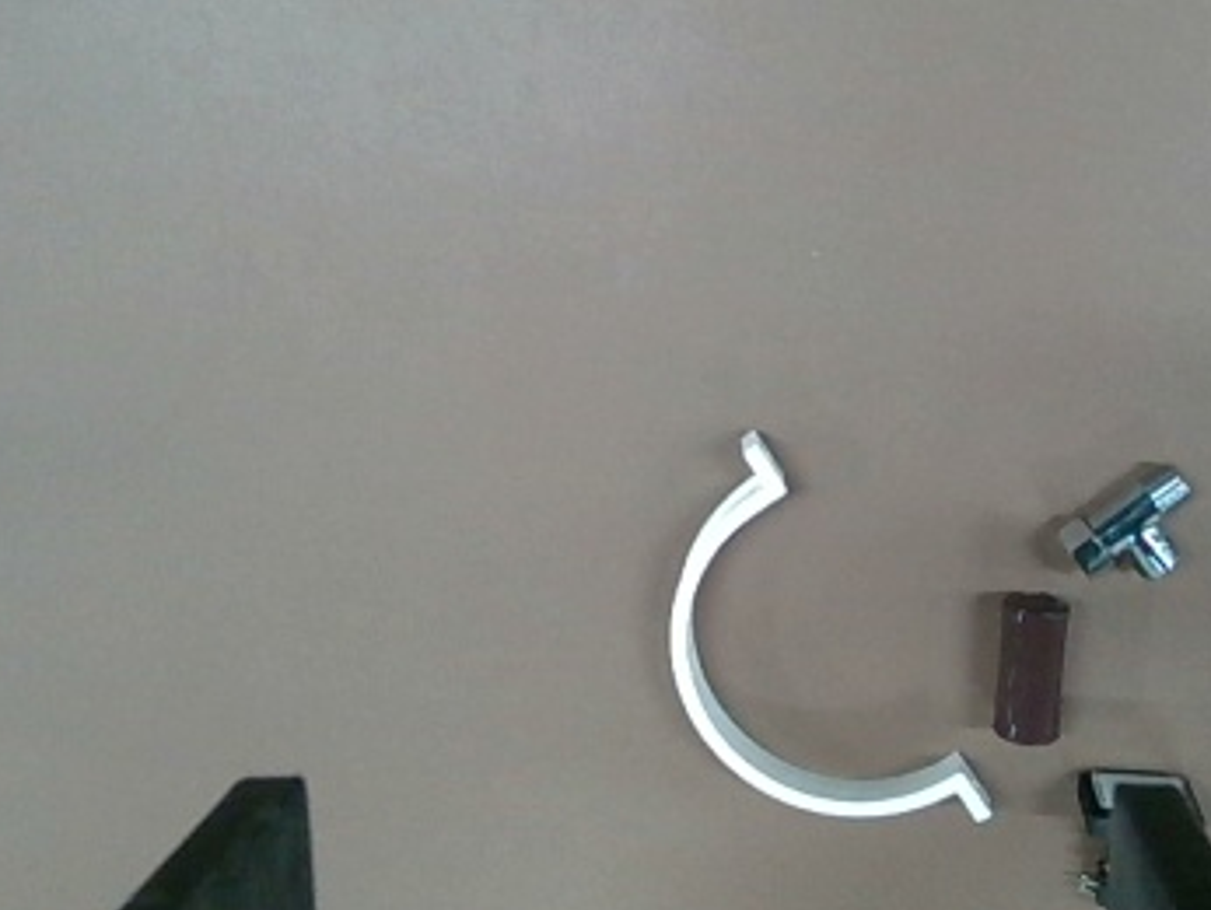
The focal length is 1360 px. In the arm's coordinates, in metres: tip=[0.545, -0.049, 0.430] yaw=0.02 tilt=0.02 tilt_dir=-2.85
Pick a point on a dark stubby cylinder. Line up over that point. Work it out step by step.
Dark stubby cylinder: pixel (1030, 680)
Spot straight below the gripper: (795, 396)
Offset right in the picture ~ 0.102 m
Offset up in the picture ~ -0.125 m
Picture right, in the arm's axes = (cos(yaw), sin(yaw)) = (cos(0.02), sin(0.02)) = (1.000, 0.020)
Picture up, in the arm's axes = (-sin(yaw), cos(yaw)) = (-0.020, 1.000)
Move = offset right * picture right + offset up * picture up = 0.102 * (1.000, 0.020) + (-0.125) * (-0.020, 1.000) = (0.104, -0.123) m
Goal = tip + move = (0.545, -0.049) + (0.104, -0.123) = (0.649, -0.172) m
Length of the move = sqrt(0.104**2 + (-0.123)**2) = 0.161 m
Lined up already (within 0.02 m)? 0.161 >= 0.02, so no
